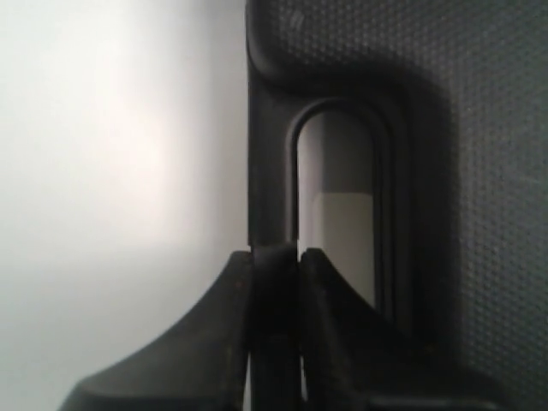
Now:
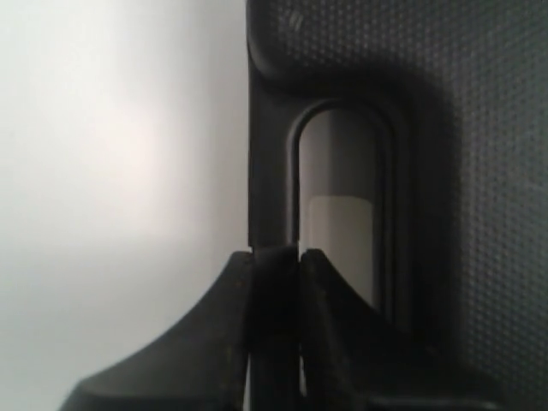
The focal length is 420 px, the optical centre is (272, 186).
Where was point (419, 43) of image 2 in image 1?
moved
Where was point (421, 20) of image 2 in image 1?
moved
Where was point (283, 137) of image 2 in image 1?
moved
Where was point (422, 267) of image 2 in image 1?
moved
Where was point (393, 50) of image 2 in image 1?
moved
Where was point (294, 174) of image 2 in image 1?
moved
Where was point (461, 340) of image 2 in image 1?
moved
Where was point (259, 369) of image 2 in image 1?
moved
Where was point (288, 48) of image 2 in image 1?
moved
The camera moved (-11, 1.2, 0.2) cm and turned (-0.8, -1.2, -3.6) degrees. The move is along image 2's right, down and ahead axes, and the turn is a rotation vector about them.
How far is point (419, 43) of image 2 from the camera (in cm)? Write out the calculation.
Match in image 1: it moved, so can't triangulate
Depth ≈ 9.7 cm
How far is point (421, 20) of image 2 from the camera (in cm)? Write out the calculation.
Match in image 1: it moved, so can't triangulate
Depth ≈ 9.7 cm
